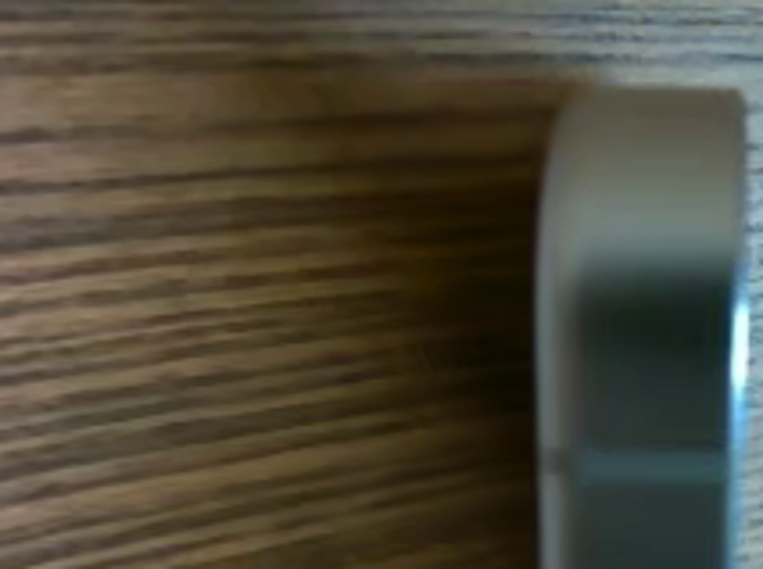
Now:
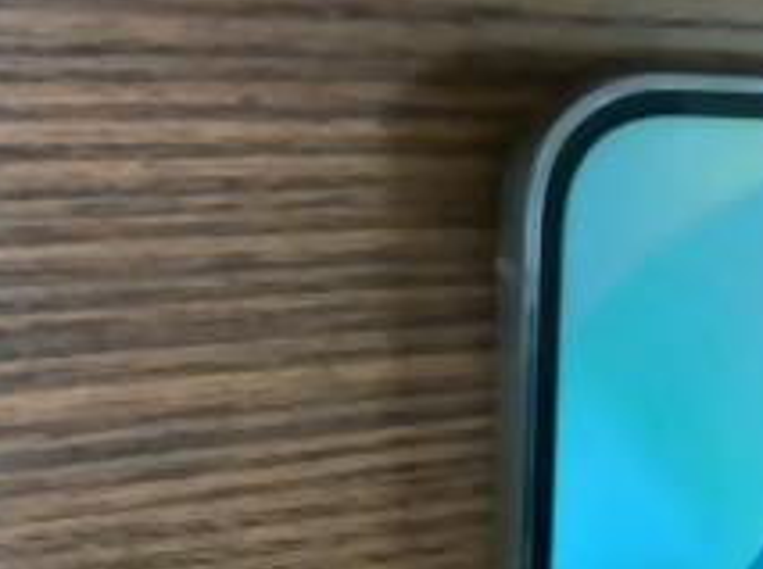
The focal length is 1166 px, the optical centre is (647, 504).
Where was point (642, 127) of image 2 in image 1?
moved
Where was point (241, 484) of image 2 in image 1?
out of view
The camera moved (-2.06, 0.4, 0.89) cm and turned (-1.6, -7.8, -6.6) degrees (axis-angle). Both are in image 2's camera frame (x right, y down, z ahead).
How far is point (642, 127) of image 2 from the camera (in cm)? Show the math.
Same point in image 1: it moved, so can't triangulate
Depth ≈ 7.3 cm
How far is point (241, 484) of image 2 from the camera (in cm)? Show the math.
Same point in image 1: out of view, so can't triangulate
Depth ≈ 8.2 cm
